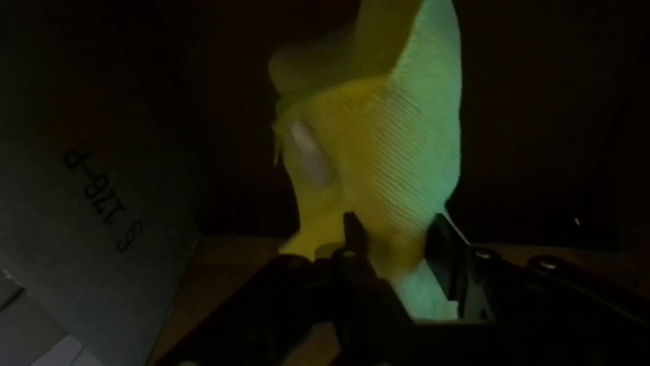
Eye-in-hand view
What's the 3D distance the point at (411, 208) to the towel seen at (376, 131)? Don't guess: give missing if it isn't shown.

Roughly 3.6 cm.

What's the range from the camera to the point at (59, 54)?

Roughly 26.7 cm.

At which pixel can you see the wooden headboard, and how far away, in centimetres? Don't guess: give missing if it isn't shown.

missing

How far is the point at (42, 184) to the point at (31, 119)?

Roughly 4.5 cm.

